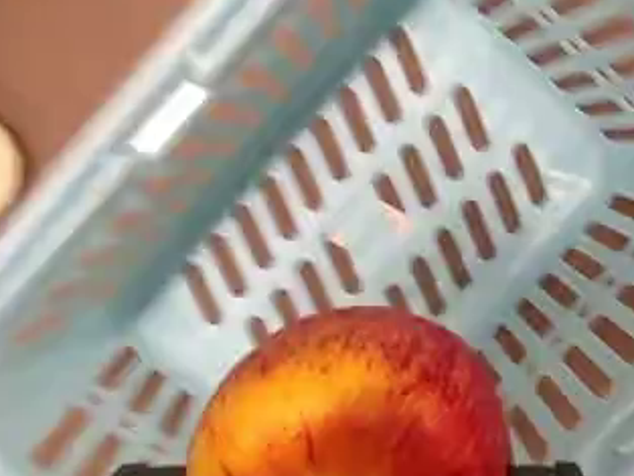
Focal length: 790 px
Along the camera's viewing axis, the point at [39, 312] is 12.1 in out.
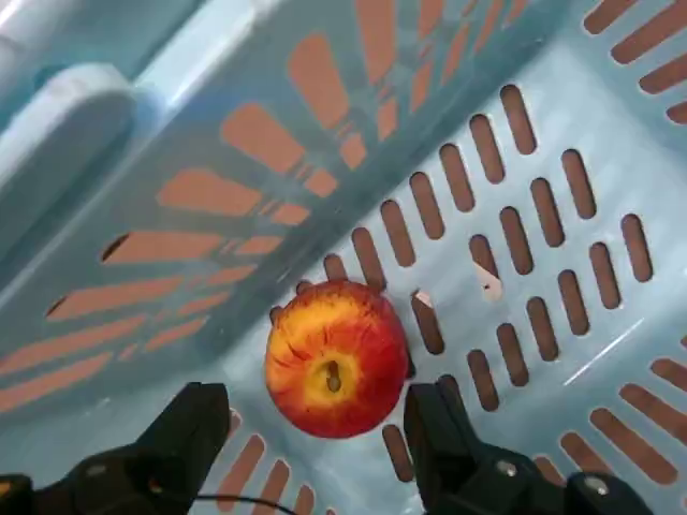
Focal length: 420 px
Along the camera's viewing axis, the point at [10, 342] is 3.5 in out.
